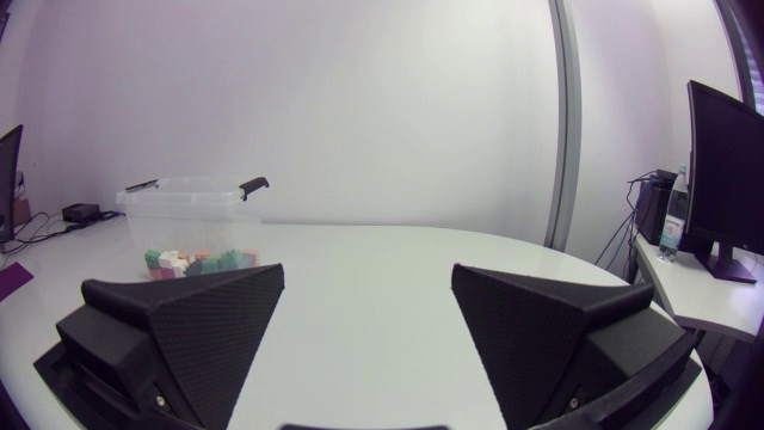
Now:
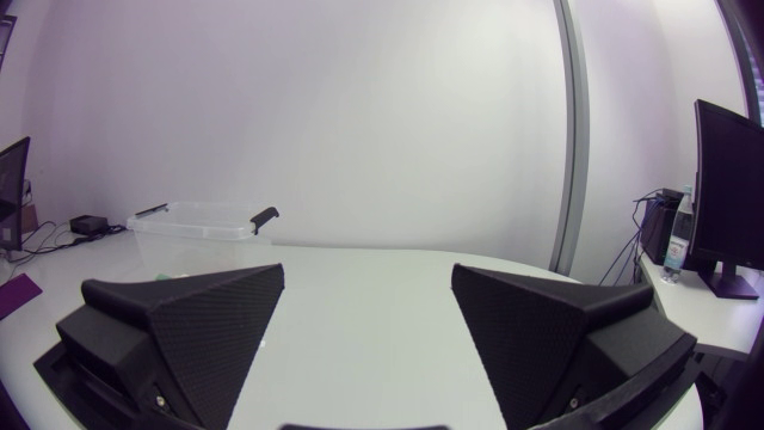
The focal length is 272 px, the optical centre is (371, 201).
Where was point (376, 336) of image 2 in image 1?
[368, 307]
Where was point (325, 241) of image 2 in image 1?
[316, 219]
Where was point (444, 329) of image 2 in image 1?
[439, 300]
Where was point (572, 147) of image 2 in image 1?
[564, 124]
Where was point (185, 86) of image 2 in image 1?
[177, 68]
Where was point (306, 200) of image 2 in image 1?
[297, 177]
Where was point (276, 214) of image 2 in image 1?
[266, 184]
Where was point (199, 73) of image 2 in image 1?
[192, 54]
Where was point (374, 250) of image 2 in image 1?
[366, 227]
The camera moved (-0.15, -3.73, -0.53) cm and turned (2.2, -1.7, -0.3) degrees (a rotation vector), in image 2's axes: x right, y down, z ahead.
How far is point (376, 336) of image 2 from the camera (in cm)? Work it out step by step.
In image 1: (368, 307)
Lens distortion: too large to triangulate
Depth by eye ≈ 40.2 cm
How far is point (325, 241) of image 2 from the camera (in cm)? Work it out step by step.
In image 1: (316, 219)
Lens distortion: small
Corrected for the turn = (316, 219) rotated by (-2.2, 1.7, 0.3) degrees = (324, 229)
Parallax in y = 229 − 241 = -12 px
Pixels from centre = 229 − 201 = 28 px
Depth = (focal length × move down − pixels from centre × move ahead) ÷ parallax = (272 × (-3.73) − 28 × (-0.53)) ÷ (-12) = (-1014.56 − (-14.84)) ÷ (-12) = -999.72 ÷ (-12) = 83.3 cm
